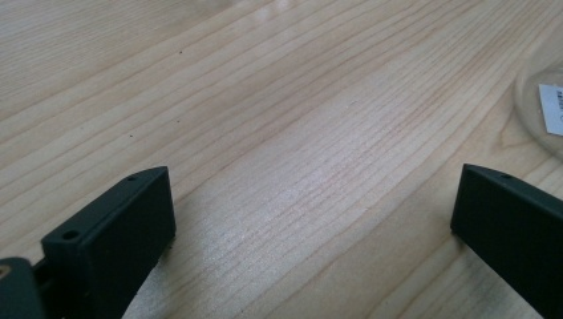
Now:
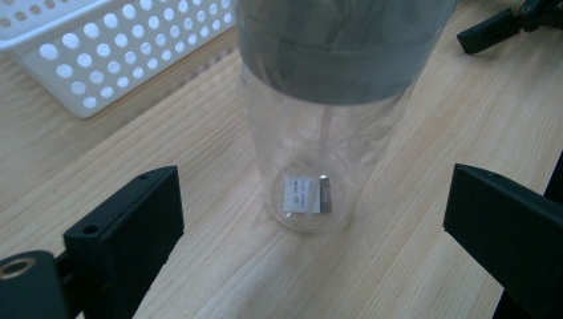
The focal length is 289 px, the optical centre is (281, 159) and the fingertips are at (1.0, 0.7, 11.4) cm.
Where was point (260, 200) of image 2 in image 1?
[501, 112]
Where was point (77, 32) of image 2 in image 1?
out of view
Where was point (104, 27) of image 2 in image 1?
out of view
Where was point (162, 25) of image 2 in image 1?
out of view
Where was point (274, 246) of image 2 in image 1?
[538, 185]
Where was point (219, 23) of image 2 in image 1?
out of view
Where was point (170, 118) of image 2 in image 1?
out of view
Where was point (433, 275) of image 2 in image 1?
out of view
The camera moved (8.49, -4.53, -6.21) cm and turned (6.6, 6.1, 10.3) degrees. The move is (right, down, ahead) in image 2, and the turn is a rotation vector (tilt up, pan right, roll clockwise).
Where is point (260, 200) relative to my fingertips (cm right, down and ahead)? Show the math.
In image 1: (501, 112)
Lens distortion: small
Without the rotation = (501, 112) rotated by (-6.6, -6.1, -10.3) degrees = (445, 115)
Shift in x = 445 − 260 = 185 px
Pixels from centre = 445 − 281 = 164 px
Depth = (focal length × move right − pixels from centre × move ahead) / shift = (289 × 8.49 − 164 × (-6.21)) / 185 = (2453.61 − (-1018.44)) / 185 = 3472.05 / 185 = 18.8 cm
Right of the camera = (x − centre x) × depth / focal length = (260 − 281) × 18.8 / 289 = -1.4 cm
Down from the camera = (y − centre y) × depth / focal length = (200 − 159) × 18.8 / 289 = 2.7 cm
From the fingertips = (right, down, depth) − fingertips = (-1.4, 2.7, 18.8) − (1.0, 0.7, 11.4) = (-2.4, 2.0, 7.4) cm
Between the fingers? no
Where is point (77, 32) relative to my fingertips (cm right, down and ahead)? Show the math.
In image 1: out of view, so can't triangulate
Depth ≈ 18.0 cm
Right of the camera ≈ -12.9 cm
Down from the camera ≈ -8.0 cm
From the fingertips = (right, down, depth) − fingertips = (-12.9, -8.0, 18.0) − (1.0, 0.7, 11.4) = (-13.9, -8.7, 6.6) cm
Between the fingers? no
